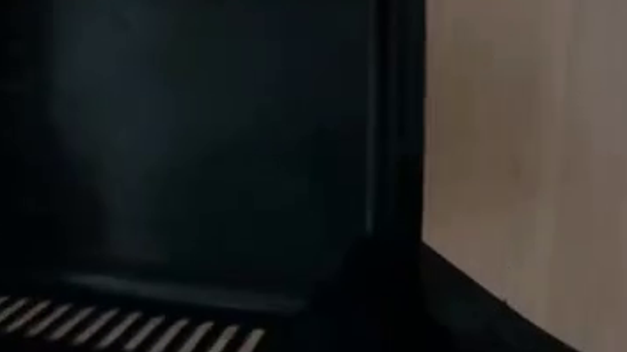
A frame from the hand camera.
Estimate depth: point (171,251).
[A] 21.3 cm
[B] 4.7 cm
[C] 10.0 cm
[A]
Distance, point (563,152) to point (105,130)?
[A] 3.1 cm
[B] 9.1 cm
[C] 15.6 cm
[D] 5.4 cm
[C]
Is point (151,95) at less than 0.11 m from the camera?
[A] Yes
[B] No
[B]
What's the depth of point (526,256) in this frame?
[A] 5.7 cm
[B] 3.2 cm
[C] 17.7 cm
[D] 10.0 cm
[C]
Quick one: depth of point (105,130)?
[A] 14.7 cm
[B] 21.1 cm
[B]
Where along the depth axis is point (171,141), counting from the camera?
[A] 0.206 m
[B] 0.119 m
[A]
